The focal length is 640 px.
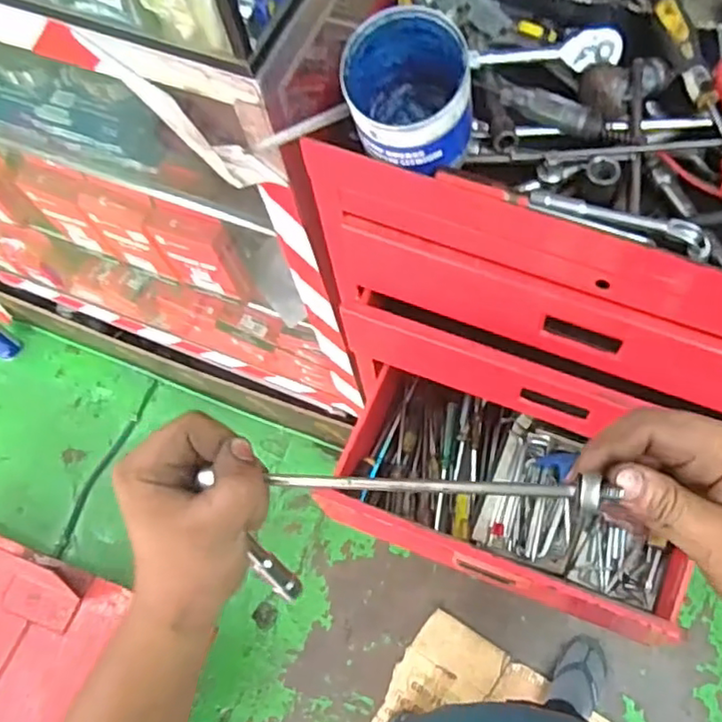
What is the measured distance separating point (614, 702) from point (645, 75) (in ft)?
3.867

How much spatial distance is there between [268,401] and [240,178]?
859 mm

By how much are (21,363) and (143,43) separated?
1.450 meters

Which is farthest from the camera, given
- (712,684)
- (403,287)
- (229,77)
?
(712,684)

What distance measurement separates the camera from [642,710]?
3.949 ft

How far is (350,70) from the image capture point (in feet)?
1.884

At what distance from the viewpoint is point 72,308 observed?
1.581m

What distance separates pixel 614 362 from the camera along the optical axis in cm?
65.6

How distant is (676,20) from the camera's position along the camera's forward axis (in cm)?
61.9

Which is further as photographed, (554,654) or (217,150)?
(554,654)

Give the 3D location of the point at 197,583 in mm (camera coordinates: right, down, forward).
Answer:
(-87, 120, 333)

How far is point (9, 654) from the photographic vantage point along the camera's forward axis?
4.194 feet

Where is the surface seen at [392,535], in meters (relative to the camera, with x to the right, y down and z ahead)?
(0.044, 0.248, 0.856)

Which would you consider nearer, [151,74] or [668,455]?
[668,455]

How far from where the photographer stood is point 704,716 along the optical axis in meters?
1.170

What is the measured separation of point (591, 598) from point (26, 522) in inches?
53.86

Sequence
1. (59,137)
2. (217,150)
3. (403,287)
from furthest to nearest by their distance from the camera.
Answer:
(59,137)
(403,287)
(217,150)

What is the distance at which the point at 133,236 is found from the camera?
1.043 m

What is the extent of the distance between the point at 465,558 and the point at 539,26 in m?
0.610

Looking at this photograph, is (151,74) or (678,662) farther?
(678,662)

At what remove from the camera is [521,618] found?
128.4 cm

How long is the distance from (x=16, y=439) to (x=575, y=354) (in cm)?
152.2

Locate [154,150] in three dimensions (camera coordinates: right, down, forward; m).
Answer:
(-0.265, -0.262, 0.916)
